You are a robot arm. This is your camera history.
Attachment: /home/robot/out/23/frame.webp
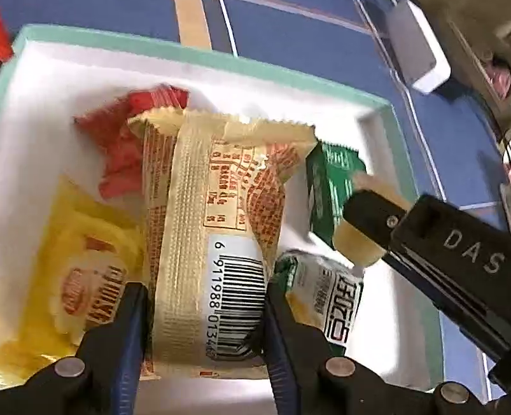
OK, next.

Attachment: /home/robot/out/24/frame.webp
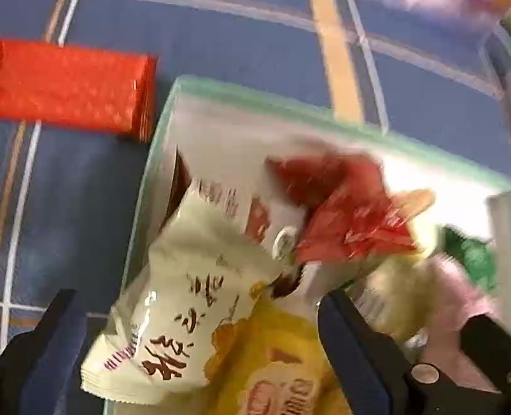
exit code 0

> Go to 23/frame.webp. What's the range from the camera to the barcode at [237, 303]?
As far as I can tell, the barcode at [237, 303] is 0.103 metres from the camera.
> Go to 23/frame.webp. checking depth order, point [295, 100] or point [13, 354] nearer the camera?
Out of point [295, 100] and point [13, 354], closest to the camera is point [13, 354].
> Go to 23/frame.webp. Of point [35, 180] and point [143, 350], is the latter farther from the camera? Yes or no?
No.
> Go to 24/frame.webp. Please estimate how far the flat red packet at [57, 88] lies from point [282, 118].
The real-world distance between the flat red packet at [57, 88] and point [282, 118] is approximately 0.132 metres.
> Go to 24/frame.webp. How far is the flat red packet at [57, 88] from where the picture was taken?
Looking through the camera, the flat red packet at [57, 88] is about 0.195 metres away.
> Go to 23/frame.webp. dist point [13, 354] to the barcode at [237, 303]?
Measured in 3D, the distance from point [13, 354] to the barcode at [237, 303] is 0.107 metres.
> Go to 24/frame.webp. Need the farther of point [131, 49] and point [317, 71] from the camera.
Of point [131, 49] and point [317, 71], the one with the larger depth is point [317, 71].
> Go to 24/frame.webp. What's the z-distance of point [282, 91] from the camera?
The camera depth at point [282, 91] is 0.258 metres.
